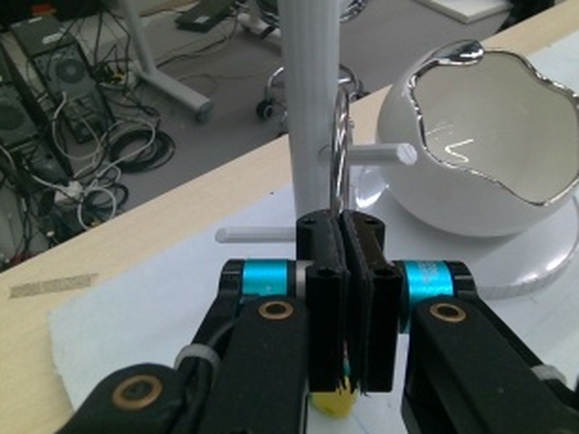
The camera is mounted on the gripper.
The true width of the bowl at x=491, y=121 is 4.8 in.
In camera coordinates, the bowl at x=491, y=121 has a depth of 11.9 in.
